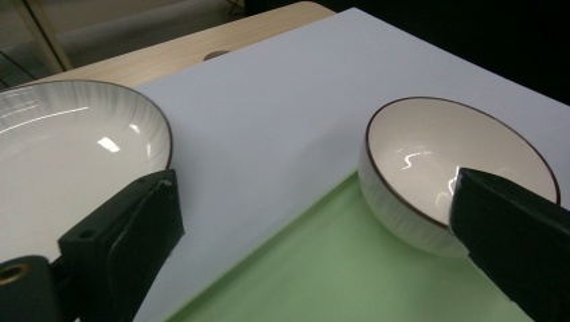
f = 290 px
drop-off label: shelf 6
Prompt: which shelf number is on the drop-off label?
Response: the drop-off label says shelf 6.

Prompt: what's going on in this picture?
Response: a dark two-fingered gripper is over a table with some pale dishes, a white surface and a flat green area.

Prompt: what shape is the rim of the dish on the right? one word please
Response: round

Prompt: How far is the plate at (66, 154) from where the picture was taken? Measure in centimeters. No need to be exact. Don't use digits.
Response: twenty-three centimetres

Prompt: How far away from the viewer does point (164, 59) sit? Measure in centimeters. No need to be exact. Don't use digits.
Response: thirty-seven centimetres

